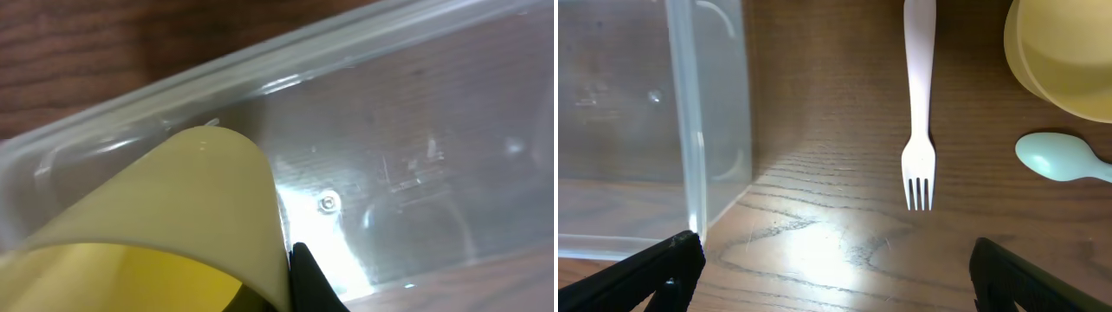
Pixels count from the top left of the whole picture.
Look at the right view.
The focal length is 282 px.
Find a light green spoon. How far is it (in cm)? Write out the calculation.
Pixel: (1059, 160)
Edges: (1062, 181), (1064, 133)
Size in pixels = √((1064 − 1062)² + (181 − 133)²) = 48 px
Physical size ≈ 3.5 cm
Depth = focal length × physical size / size in pixels = 282 × 3.5 / 48 = 20.6 cm
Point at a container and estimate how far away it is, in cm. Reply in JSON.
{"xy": [688, 103], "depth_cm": 24.0}
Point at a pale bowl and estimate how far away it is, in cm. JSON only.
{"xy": [1059, 52], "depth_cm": 19.2}
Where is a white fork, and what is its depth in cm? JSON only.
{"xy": [919, 122], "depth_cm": 21.1}
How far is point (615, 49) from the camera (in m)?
0.239
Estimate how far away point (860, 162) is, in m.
0.229
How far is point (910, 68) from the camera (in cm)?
20.5
